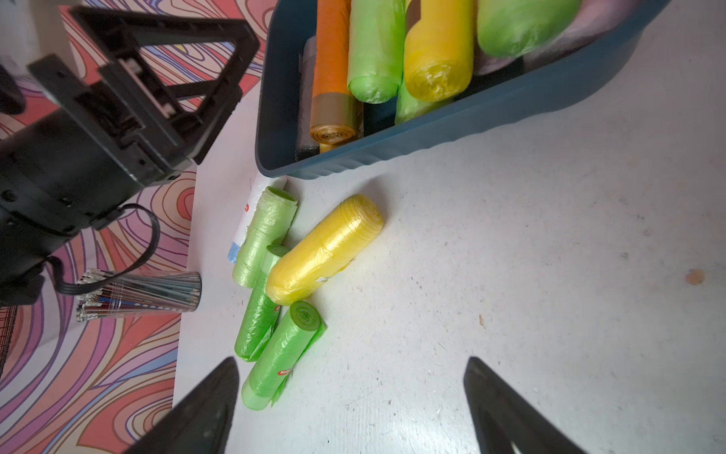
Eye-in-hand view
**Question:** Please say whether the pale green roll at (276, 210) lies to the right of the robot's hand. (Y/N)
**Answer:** N.

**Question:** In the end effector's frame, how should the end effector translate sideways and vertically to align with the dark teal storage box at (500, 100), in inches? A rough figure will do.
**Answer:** Right by 3 in, up by 3 in.

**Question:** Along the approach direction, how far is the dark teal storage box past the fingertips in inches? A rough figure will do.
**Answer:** About 4 in.

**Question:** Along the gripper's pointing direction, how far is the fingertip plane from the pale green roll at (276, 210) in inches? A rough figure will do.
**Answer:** About 10 in.

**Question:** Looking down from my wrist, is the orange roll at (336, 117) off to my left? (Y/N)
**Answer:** Y.

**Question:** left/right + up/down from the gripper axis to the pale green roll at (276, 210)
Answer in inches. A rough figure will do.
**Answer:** Left by 4 in, down by 2 in.

